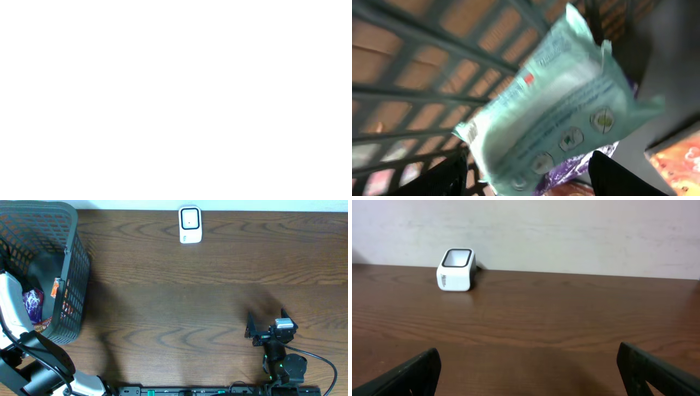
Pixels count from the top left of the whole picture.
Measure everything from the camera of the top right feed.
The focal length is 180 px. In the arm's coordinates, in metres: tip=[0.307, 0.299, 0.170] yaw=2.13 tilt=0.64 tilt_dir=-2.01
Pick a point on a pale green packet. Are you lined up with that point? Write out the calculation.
Pale green packet: at (554, 112)
Spot straight below the gripper: (525, 161)
Offset right in the picture ≈ 0.016 m
Offset up in the picture ≈ 0.026 m
Picture right, in the arm's axes = (cos(yaw), sin(yaw)) = (cos(2.13), sin(2.13)) = (-0.531, 0.848)
Picture up, in the arm's axes = (-sin(yaw), cos(yaw)) = (-0.848, -0.531)
Move = offset right * picture right + offset up * picture up = 0.016 * (-0.531, 0.848) + 0.026 * (-0.848, -0.531) = (-0.031, 0.000) m
New position = tip + move = (0.307, 0.299) + (-0.031, 0.000) = (0.276, 0.299) m
Distance to move = sqrt((-0.031)^2 + 0.000^2) = 0.031 m
Lined up (within 0.02 m)? 0.031 >= 0.02, so no
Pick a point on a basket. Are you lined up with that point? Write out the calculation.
Basket: at (406, 95)
Spot straight below the gripper: (525, 161)
Offset right in the picture ≈ -0.053 m
Offset up in the picture ≈ 0.034 m
Picture right, in the arm's axes = (cos(yaw), sin(yaw)) = (cos(2.13), sin(2.13)) = (-0.531, 0.848)
Picture up, in the arm's axes = (-sin(yaw), cos(yaw)) = (-0.848, -0.531)
Move = offset right * picture right + offset up * picture up = -0.053 * (-0.531, 0.848) + 0.034 * (-0.848, -0.531) = (-0.001, -0.063) m
New position = tip + move = (0.307, 0.299) + (-0.001, -0.063) = (0.306, 0.236) m
Distance to move = sqrt((-0.001)^2 + (-0.063)^2) = 0.063 m
Lined up (within 0.02 m)? 0.063 >= 0.02, so no
